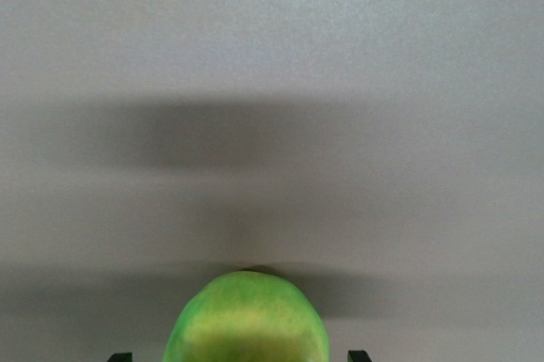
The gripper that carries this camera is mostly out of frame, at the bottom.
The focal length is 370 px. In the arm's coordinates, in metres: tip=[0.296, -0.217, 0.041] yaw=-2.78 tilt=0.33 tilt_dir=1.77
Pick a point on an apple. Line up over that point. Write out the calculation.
Apple: pixel (246, 360)
Where the gripper would land: (240, 358)
Offset right in the image ≈ 0.004 m
Offset up in the image ≈ 0.010 m
Image right, in the arm's axes = (cos(yaw), sin(yaw)) = (cos(-2.78), sin(-2.78)) = (-0.935, -0.354)
Image up, in the arm's axes = (-sin(yaw), cos(yaw)) = (0.354, -0.935)
Move = offset right · image right + offset up · image up = 0.004 · (-0.935, -0.354) + 0.010 · (0.354, -0.935) = (0.000, -0.011) m
Goal = tip + move = (0.296, -0.217) + (0.000, -0.011) = (0.296, -0.228) m
Length of the move = √(0.000² + (-0.011)²) = 0.011 m
Lined up to begin with (within 0.02 m)? 0.011 < 0.02, so yes
